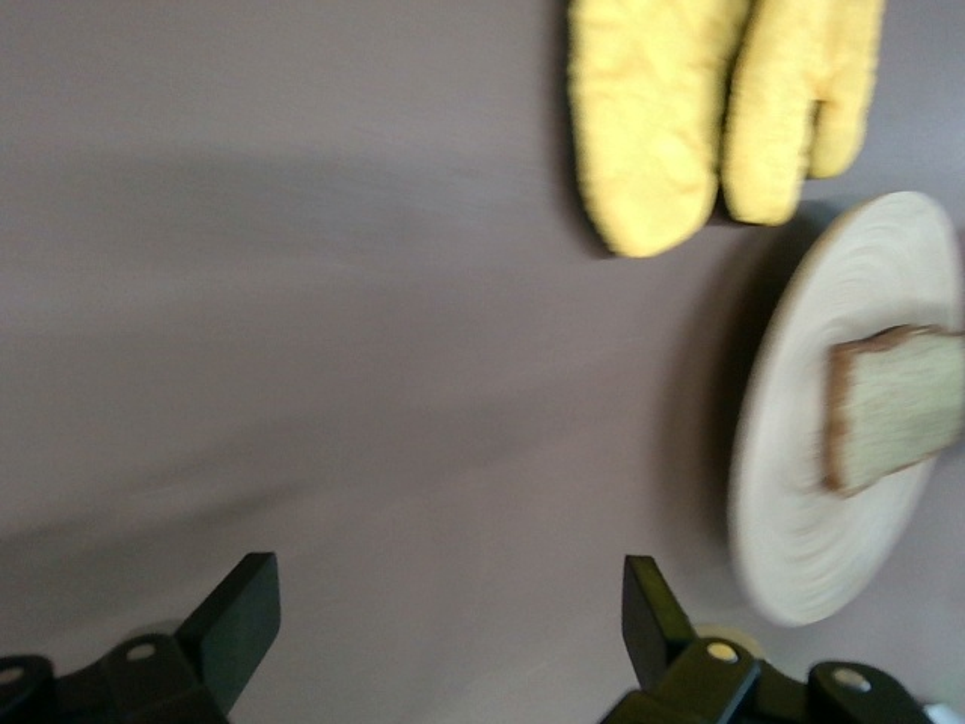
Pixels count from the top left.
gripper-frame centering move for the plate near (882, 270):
27.4 cm right and 10.8 cm up.
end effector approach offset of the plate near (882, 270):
23.4 cm.
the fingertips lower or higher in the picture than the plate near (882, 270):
Lower.
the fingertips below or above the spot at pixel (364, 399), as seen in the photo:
Below.
